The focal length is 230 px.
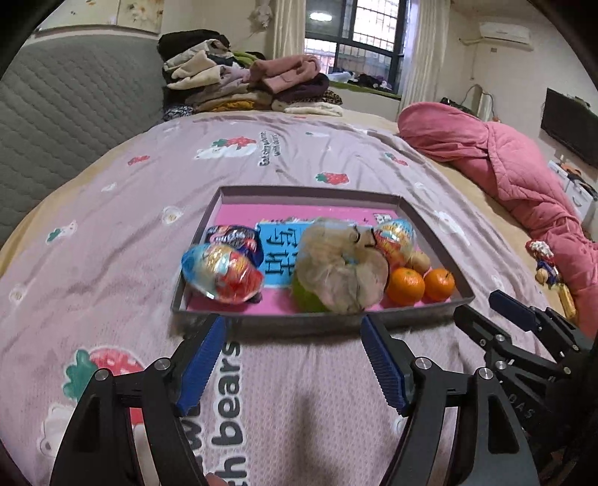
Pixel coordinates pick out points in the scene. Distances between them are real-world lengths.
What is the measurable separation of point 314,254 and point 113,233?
0.954 feet

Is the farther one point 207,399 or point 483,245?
point 483,245

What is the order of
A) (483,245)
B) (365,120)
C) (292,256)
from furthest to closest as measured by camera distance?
(365,120)
(483,245)
(292,256)

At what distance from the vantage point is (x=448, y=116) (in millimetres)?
617

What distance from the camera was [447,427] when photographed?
125 mm

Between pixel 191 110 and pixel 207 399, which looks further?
pixel 191 110

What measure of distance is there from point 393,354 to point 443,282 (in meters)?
0.18

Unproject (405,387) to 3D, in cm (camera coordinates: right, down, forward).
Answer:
(3.9, 4.6, 6.5)

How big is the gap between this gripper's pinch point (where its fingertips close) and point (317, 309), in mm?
65

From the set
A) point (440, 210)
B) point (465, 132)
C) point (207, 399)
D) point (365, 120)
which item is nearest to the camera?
point (207, 399)

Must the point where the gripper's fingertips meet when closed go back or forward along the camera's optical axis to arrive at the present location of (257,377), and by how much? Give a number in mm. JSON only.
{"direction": "forward", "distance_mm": 30}

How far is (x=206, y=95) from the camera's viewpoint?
95.5 centimetres

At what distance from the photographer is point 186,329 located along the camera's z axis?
18.3cm

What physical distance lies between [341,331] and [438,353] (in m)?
0.10

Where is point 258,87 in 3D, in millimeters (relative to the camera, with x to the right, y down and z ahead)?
(-203, -928, 1008)

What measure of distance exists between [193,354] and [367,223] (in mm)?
308

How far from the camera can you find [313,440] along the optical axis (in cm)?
12.7

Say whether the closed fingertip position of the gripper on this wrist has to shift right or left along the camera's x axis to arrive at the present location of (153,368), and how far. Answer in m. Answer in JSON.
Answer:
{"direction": "left", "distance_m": 0.053}

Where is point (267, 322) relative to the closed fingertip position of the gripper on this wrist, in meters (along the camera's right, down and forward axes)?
(-0.021, 0.016, 0.043)

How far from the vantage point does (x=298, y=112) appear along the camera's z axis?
1019 mm

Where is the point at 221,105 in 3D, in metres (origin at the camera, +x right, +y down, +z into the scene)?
(-0.394, -0.803, 0.993)

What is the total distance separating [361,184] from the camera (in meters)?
0.44

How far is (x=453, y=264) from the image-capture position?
23.8cm

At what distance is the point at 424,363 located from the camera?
2.83 inches

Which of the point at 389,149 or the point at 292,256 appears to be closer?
the point at 292,256

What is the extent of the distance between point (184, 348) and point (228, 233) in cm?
18.1

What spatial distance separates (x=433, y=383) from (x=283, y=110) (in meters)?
1.26
